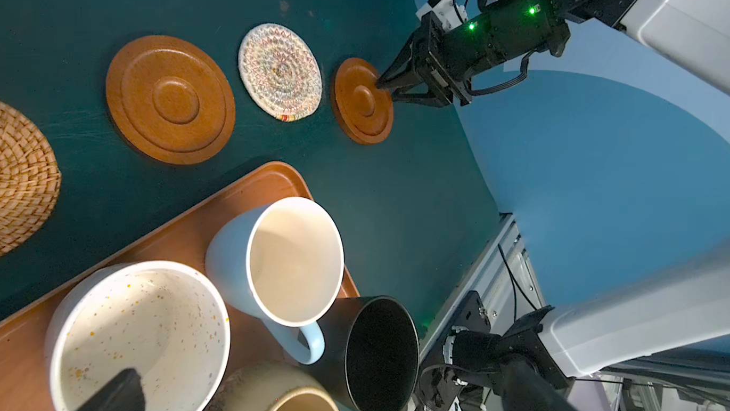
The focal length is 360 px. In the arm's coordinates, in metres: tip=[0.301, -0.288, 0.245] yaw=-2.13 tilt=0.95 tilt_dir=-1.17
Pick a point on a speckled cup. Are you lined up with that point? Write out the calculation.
Speckled cup: pixel (143, 317)
Spot straight below the gripper: (128, 315)
Error right in the image ≈ 0.010 m
Error up in the image ≈ -0.002 m
Image right, in the arm's axes = (cos(yaw), sin(yaw)) = (cos(-2.13), sin(-2.13)) = (-0.531, -0.848)
Image up, in the arm's axes = (-sin(yaw), cos(yaw)) = (0.848, -0.531)
Move = error right × image right + error up × image up = 0.010 × (-0.531, -0.848) + (-0.002) × (0.848, -0.531) = (-0.007, -0.007) m
Target = tip + move = (0.301, -0.288) + (-0.007, -0.007) = (0.294, -0.295) m
Length of the move = √((-0.007)² + (-0.007)²) = 0.010 m
Lined up (within 0.02 m)? 0.010 < 0.02, so yes
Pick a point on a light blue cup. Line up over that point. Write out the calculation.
Light blue cup: pixel (274, 257)
Spot straight below the gripper: (128, 315)
Error right in the image ≈ 0.106 m
Error up in the image ≈ 0.039 m
Image right, in the arm's axes = (cos(yaw), sin(yaw)) = (cos(-2.13), sin(-2.13)) = (-0.531, -0.848)
Image up, in the arm's axes = (-sin(yaw), cos(yaw)) = (0.848, -0.531)
Move = error right × image right + error up × image up = 0.106 × (-0.531, -0.848) + 0.039 × (0.848, -0.531) = (-0.023, -0.111) m
Target = tip + move = (0.301, -0.288) + (-0.023, -0.111) = (0.278, -0.399) m
Length of the move = √((-0.023)² + (-0.111)²) = 0.113 m
Lined up already (within 0.02 m)? 0.113 ≥ 0.02, so no
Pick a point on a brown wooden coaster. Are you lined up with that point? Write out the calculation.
Brown wooden coaster: pixel (167, 86)
Spot straight below the gripper: (128, 315)
Error right in the image ≈ 0.008 m
Error up in the image ≈ 0.174 m
Image right, in the arm's axes = (cos(yaw), sin(yaw)) = (cos(-2.13), sin(-2.13)) = (-0.531, -0.848)
Image up, in the arm's axes = (-sin(yaw), cos(yaw)) = (0.848, -0.531)
Move = error right × image right + error up × image up = 0.008 × (-0.531, -0.848) + 0.174 × (0.848, -0.531) = (0.143, -0.099) m
Target = tip + move = (0.301, -0.288) + (0.143, -0.099) = (0.444, -0.387) m
Length of the move = √(0.143² + (-0.099)²) = 0.174 m
Lined up (within 0.02 m)? 0.174 ≥ 0.02, so no
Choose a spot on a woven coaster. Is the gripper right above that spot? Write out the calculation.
Woven coaster: pixel (278, 66)
Spot straight below the gripper: (128, 315)
Error right in the image ≈ 0.118 m
Error up in the image ≈ 0.230 m
Image right, in the arm's axes = (cos(yaw), sin(yaw)) = (cos(-2.13), sin(-2.13)) = (-0.531, -0.848)
Image up, in the arm's axes = (-sin(yaw), cos(yaw)) = (0.848, -0.531)
Move = error right × image right + error up × image up = 0.118 × (-0.531, -0.848) + 0.230 × (0.848, -0.531) = (0.132, -0.222) m
Target = tip + move = (0.301, -0.288) + (0.132, -0.222) = (0.433, -0.510) m
Length of the move = √(0.132² + (-0.222)²) = 0.258 m
Lined up (within 0.02 m)? 0.258 ≥ 0.02, so no
